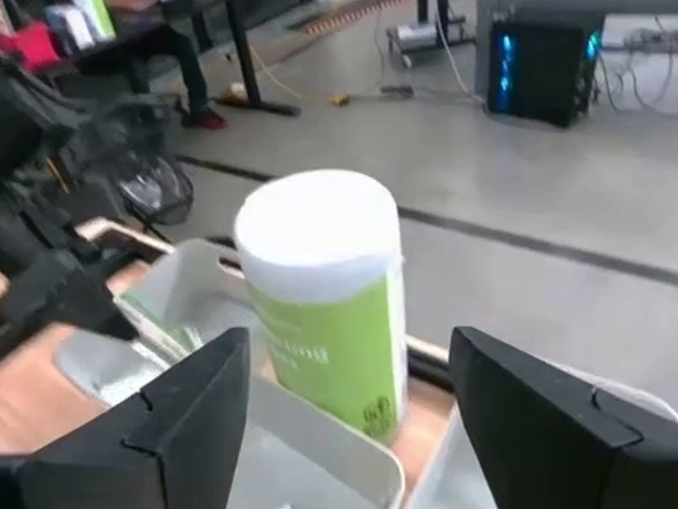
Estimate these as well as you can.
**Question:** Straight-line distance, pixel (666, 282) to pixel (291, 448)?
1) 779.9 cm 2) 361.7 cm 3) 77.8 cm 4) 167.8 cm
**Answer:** 4)

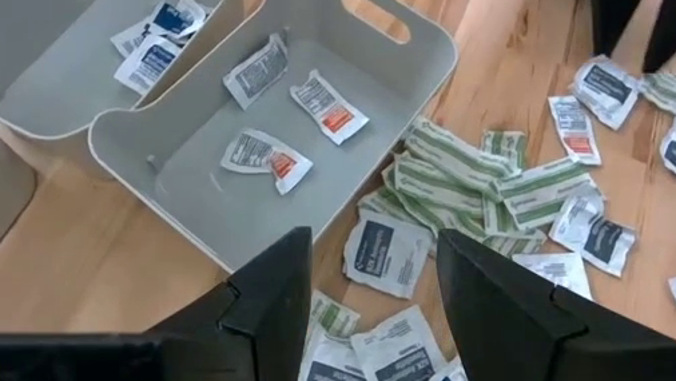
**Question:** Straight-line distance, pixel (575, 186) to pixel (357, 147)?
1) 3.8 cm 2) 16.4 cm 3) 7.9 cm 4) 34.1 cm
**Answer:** 2)

